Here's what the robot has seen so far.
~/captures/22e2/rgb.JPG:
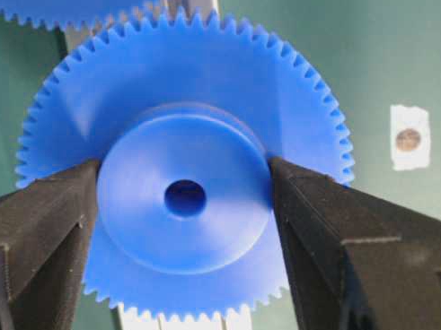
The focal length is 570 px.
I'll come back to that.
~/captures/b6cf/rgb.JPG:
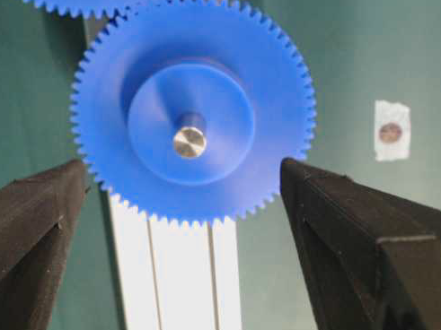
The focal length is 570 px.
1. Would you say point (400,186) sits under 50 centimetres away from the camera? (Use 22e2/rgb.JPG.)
yes
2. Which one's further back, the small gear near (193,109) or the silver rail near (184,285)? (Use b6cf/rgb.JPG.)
the silver rail
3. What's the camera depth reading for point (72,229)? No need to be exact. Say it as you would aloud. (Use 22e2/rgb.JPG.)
fourteen centimetres
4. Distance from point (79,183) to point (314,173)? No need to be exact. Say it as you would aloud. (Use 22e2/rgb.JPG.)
six centimetres
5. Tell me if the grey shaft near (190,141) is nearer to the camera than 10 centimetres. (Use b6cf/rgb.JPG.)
no
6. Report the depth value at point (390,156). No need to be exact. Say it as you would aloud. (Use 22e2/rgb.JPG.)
twenty-eight centimetres
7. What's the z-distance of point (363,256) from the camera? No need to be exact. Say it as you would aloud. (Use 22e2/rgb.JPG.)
nine centimetres
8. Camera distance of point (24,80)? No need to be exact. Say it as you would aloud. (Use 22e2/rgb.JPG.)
twenty-six centimetres
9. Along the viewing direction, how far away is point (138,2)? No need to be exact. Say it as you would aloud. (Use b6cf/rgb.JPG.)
twenty-two centimetres
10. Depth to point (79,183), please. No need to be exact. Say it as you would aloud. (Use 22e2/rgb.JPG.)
fourteen centimetres
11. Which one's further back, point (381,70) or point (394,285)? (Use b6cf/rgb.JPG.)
point (381,70)
